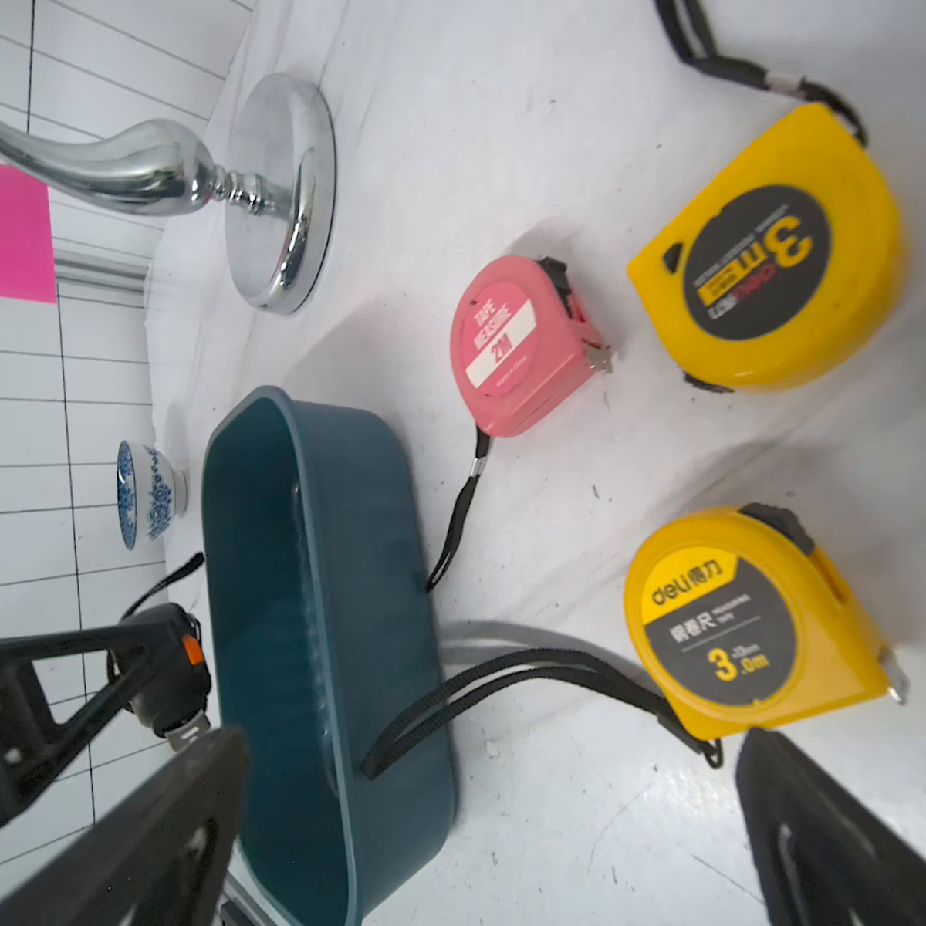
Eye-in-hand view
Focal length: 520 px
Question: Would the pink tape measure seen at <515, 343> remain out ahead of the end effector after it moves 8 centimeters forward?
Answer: yes

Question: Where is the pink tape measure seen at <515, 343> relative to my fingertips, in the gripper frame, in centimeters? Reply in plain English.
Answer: Measured from the fingertips in the gripper's own frame, the pink tape measure seen at <515, 343> lies 0.7 centimeters right, 3.8 centimeters up and 13.0 centimeters forward.

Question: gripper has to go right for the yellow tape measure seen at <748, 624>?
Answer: yes

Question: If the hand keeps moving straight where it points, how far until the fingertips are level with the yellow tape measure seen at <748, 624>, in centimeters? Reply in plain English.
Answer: The approach depth from the fingertips to the yellow tape measure seen at <748, 624> is about 3.9 centimeters.

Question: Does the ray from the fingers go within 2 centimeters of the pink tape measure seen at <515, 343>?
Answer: no

